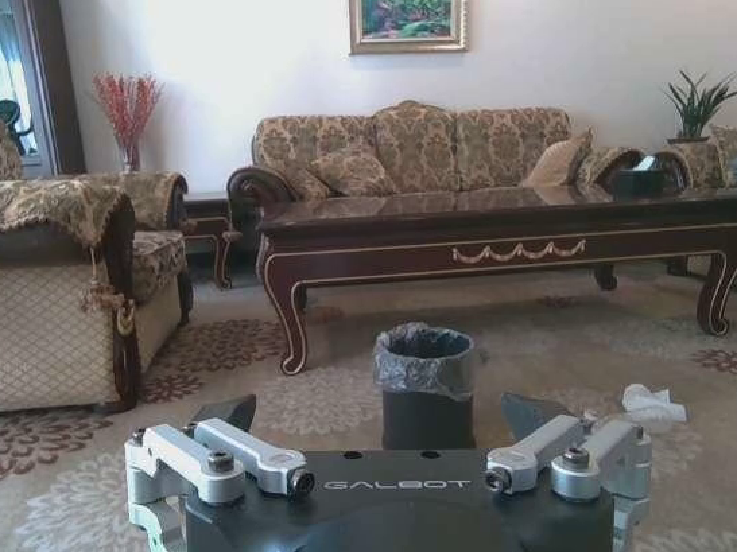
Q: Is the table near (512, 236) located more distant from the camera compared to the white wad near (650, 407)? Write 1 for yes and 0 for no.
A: 1
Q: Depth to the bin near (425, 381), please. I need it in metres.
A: It's roughly 1.16 m from the lens.
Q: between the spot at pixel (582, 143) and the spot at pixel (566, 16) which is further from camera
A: The spot at pixel (566, 16) is more distant.
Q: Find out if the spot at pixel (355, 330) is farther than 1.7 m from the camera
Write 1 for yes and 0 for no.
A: 1
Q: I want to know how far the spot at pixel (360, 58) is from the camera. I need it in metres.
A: Around 3.62 m.
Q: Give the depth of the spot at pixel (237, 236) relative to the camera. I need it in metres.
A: 2.92 m or so.
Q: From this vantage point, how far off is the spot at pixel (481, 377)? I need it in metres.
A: Somewhere near 1.72 m.
